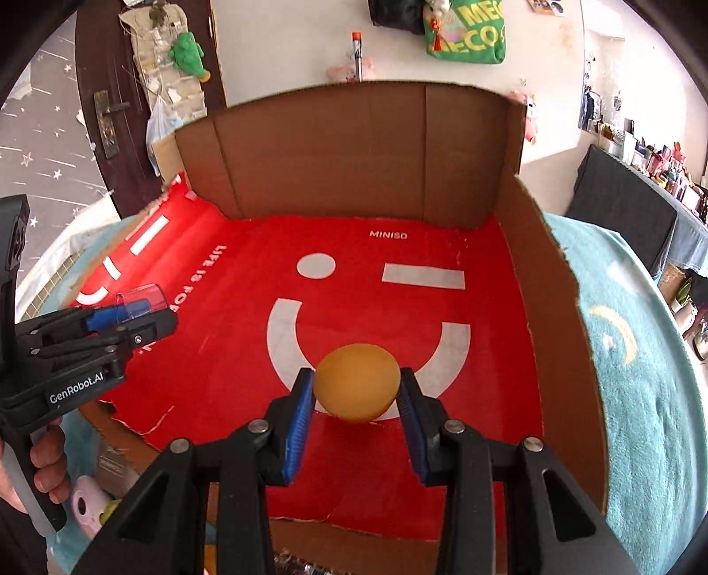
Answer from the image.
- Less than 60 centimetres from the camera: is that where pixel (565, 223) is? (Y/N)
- Y.
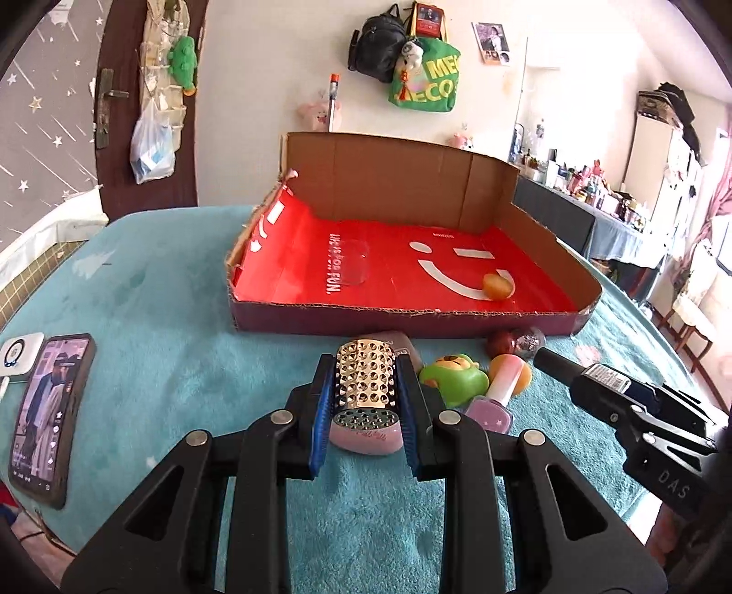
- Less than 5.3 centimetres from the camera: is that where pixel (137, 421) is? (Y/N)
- N.
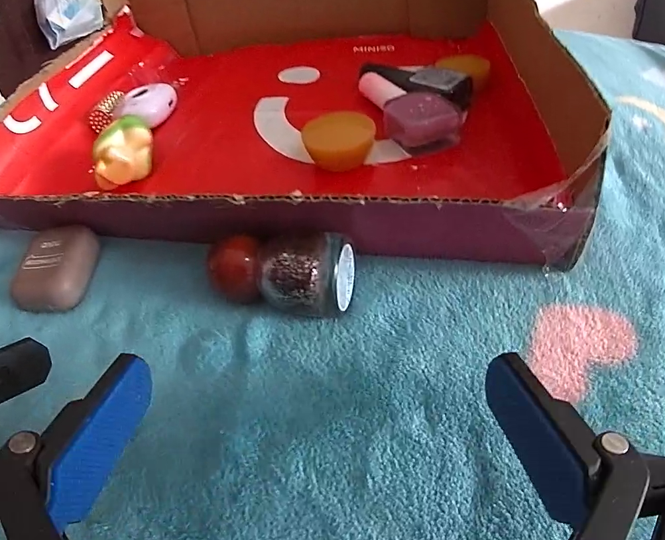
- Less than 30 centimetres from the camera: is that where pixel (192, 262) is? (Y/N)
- Y.
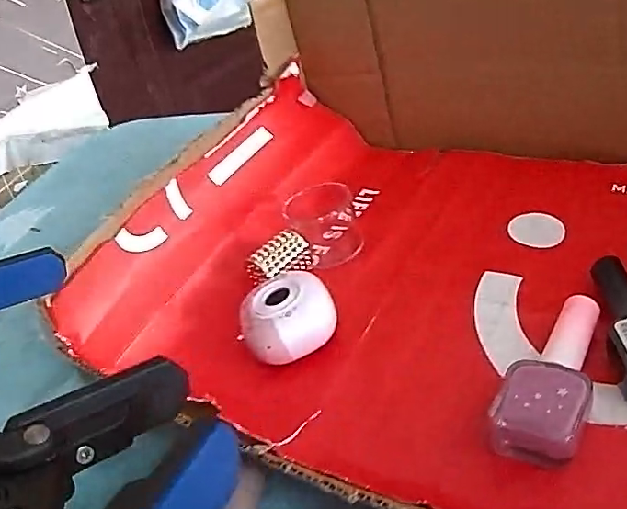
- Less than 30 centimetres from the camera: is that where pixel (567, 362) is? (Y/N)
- Y.
